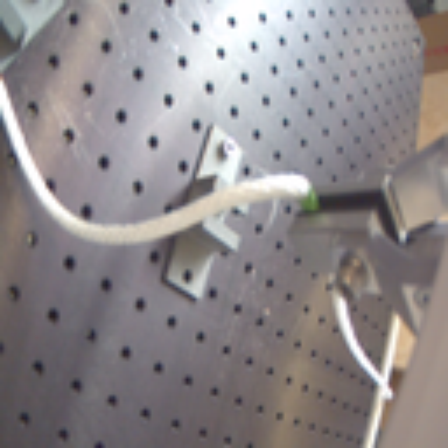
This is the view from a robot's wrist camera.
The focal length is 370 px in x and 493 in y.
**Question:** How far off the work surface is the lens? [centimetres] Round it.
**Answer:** 21

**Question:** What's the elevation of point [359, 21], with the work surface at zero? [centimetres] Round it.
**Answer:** 0

